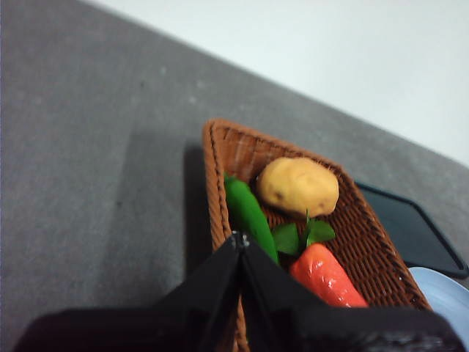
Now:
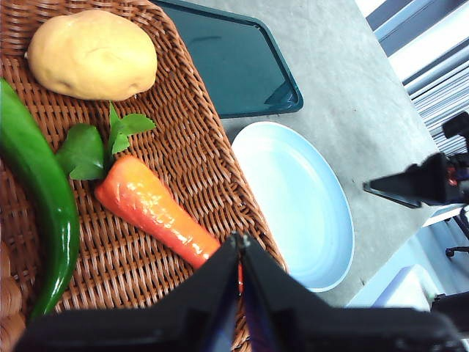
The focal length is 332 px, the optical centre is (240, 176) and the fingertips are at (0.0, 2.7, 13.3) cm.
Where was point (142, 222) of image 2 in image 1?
[327, 295]
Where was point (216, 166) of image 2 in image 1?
[390, 277]
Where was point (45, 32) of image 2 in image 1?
[273, 163]
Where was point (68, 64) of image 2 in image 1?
[285, 181]
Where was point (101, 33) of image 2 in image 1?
[308, 166]
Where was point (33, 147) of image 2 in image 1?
[260, 220]
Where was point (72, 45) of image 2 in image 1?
[290, 169]
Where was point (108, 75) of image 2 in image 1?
[308, 193]
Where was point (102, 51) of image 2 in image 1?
[307, 176]
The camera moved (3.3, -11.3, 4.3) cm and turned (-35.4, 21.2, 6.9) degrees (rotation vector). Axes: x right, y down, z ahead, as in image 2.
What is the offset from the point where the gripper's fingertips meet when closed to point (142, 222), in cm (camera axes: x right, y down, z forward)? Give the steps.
Same point in image 1: (327, 295)
Lens distortion: small
Without the rotation = (327, 295) rotated by (35.4, -21.2, -6.9) degrees = (198, 77)
Shift in y = 77 − 222 = -145 px
Pixels from centre = 77 − 176 = -99 px
Depth = (focal length × move down − pixels from centre × move ahead) / shift = (332 × (-11.3) − (-99) × 4.3) / (-145) = (-3751.6 − (-425.7)) / (-145) = -3325.9 / (-145) = 22.9 cm
Right of the camera = (x − centre x) × depth / focal length = (142 − 240) × 22.9 / 332 = -6.8 cm
Down from the camera = (y − centre y) × depth / focal length = (222 − 176) × 22.9 / 332 = 3.2 cm
Offset = (right, down, depth) − fingertips = (-6.8, 3.2, 22.9) − (0.0, 2.7, 13.3) = (-6.8, 0.5, 9.6) cm
Between the fingers? no
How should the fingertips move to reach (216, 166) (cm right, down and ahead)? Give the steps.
Same point in image 1: (390, 277)
Lens distortion: small
Without the rotation = (390, 277) rotated by (35.4, -21.2, -6.9) degrees = (254, 53)
Shift in y = 53 − 166 = -113 px
Pixels from centre = 53 − 176 = -123 px
Depth = (focal length × move down − pixels from centre × move ahead) / shift = (332 × (-11.3) − (-123) × 4.3) / (-113) = (-3751.6 − (-528.9)) / (-113) = -3222.7 / (-113) = 28.5 cm
Right of the camera = (x − centre x) × depth / focal length = (216 − 240) × 28.5 / 332 = -2.1 cm
Down from the camera = (y − centre y) × depth / focal length = (166 − 176) × 28.5 / 332 = -0.9 cm
Offset = (right, down, depth) − fingertips = (-2.1, -0.9, 28.5) − (0.0, 2.7, 13.3) = (-2.1, -3.6, 15.2) cm
Between the fingers? no
